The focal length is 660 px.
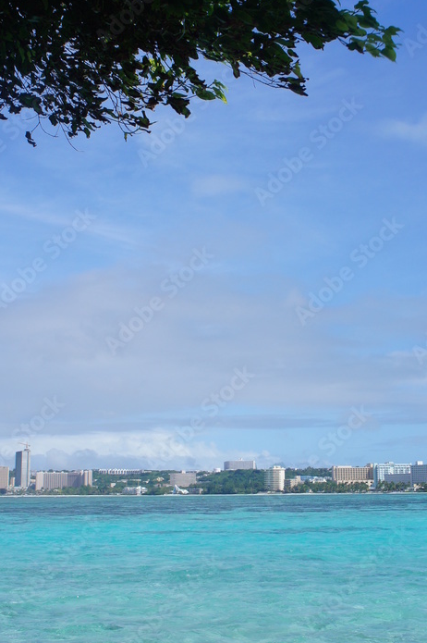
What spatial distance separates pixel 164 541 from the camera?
3862 centimetres

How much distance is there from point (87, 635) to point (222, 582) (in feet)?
27.6

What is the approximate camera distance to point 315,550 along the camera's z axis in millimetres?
31412

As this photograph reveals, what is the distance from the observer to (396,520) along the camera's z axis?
58.7 m

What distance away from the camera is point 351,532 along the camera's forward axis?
44645 mm

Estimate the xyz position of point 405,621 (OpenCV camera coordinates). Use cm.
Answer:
(402, 626, 1392)

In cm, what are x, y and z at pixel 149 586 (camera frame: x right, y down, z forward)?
(-191, 792, 2022)

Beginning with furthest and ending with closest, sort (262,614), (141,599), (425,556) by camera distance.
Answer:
1. (425,556)
2. (141,599)
3. (262,614)

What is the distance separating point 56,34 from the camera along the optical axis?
17.9 feet

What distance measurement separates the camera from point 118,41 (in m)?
5.18

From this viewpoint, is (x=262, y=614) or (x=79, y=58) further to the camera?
(x=262, y=614)

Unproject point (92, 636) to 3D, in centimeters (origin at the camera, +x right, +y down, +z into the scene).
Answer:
(-227, 596, 1281)

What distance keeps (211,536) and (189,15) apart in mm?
40652

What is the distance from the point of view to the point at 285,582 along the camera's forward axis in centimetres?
2042

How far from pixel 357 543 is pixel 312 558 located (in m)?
9.14

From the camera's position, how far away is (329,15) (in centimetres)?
439

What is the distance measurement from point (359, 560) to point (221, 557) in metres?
5.95

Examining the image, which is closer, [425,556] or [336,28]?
[336,28]

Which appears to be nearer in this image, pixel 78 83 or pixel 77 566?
pixel 78 83

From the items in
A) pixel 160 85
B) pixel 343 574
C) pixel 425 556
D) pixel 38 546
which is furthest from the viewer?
pixel 38 546

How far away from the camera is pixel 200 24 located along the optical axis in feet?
15.8

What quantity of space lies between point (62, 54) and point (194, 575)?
66.4ft

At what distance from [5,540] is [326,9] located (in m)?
40.9
